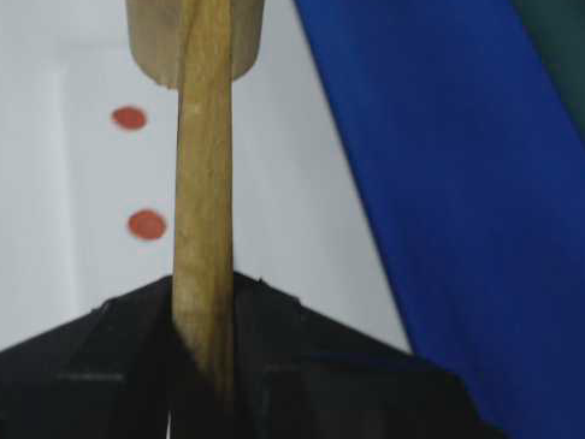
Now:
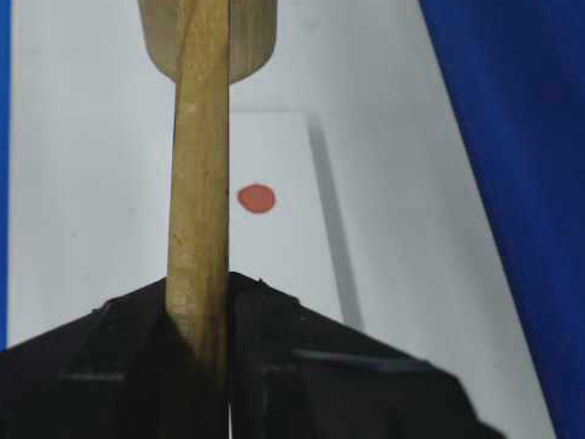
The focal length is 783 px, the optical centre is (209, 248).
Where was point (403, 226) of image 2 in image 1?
[262, 153]
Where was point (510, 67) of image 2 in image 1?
[357, 25]
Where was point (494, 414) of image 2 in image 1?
[341, 308]
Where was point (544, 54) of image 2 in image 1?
[387, 15]
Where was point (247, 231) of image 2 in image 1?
[119, 152]
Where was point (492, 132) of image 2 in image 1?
[341, 78]
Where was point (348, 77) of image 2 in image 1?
hidden
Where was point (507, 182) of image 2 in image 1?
[354, 118]
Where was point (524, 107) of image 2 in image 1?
[369, 58]
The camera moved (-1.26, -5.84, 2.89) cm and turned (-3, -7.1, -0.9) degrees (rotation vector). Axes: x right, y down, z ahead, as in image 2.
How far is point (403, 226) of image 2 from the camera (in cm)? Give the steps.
Same point in image 1: (262, 153)
Lens distortion: small
Corrected for the turn = (262, 153) rotated by (3, 7.1, 0.9) degrees = (364, 111)
Disparity in y = 111 - 226 = -115 px
Pixels from centre = 111 - 248 = -137 px
Depth = (focal length * move down - pixels from centre * move ahead) / disparity = (783 * (-5.84) - (-137) * 2.89) / (-115) = (-4572.72 - (-395.93)) / (-115) = -4176.79 / (-115) = 36.3 cm
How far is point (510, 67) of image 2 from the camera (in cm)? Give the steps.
Same point in image 1: (357, 25)
Lens distortion: small
Corrected for the turn = (357, 25) rotated by (3, 7.1, 0.9) degrees = (468, -25)
Disparity in y = -25 - 67 = -92 px
Pixels from centre = -25 - 248 = -273 px
Depth = (focal length * move down - pixels from centre * move ahead) / disparity = (783 * (-5.84) - (-273) * 2.89) / (-92) = (-4572.72 - (-788.97)) / (-92) = -3783.75 / (-92) = 41.1 cm
